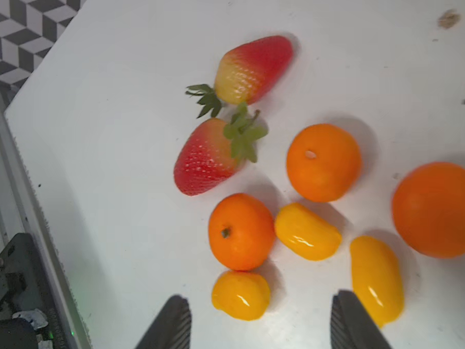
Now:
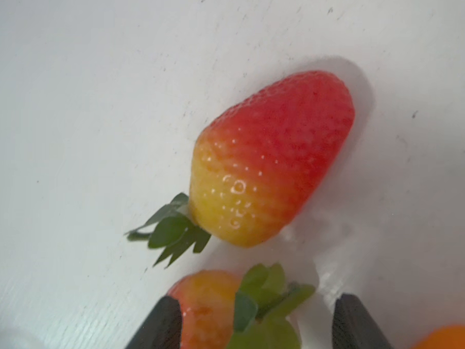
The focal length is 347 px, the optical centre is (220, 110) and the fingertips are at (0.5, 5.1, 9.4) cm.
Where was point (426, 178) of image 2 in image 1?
[314, 80]
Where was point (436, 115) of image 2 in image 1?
[323, 56]
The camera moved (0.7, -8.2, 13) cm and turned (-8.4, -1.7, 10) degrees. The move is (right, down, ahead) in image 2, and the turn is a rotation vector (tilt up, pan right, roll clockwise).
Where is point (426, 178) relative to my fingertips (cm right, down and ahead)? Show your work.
Same point in image 1: (314, 80)
Lens distortion: small
With the camera's turn undone = (314, 80) rotated by (8.4, 1.7, -10) degrees = (316, 10)
Shift in y = 10 - 178 = -168 px
Pixels from centre = 10 - 110 = -100 px
Depth = (focal length * move down - pixels from centre * move ahead) / shift = (347 * (-8.2) - (-100) * 13) / (-168) = (-2845.4 - (-1300)) / (-168) = -1545.4 / (-168) = 9.2 cm
Right of the camera = (x - centre x) * depth / focal length = (426 - 220) * 9.2 / 347 = 5.5 cm
Down from the camera = (y - centre y) * depth / focal length = (178 - 110) * 9.2 / 347 = 1.8 cm
From the fingertips = (right, down, depth) - fingertips = (5.5, 1.8, 9.2) - (0.5, 5.1, 9.4) = (5.0, -3.3, -0.2) cm
Between the fingers? no
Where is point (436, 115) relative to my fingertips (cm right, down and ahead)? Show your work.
Same point in image 1: (323, 56)
Lens distortion: small, but non-square pixels can throw off triangulation
Depth ≈ 9.9 cm
Right of the camera = (x - centre x) * depth / focal length = (436 - 220) * 9.9 / 347 = 6.2 cm
Down from the camera = (y - centre y) * depth / focal length = (115 - 110) * 9.9 / 347 = 0.1 cm
From the fingertips = (right, down, depth) - fingertips = (6.2, 0.1, 9.9) - (0.5, 5.1, 9.4) = (5.7, -5.0, 0.5) cm
Between the fingers? no
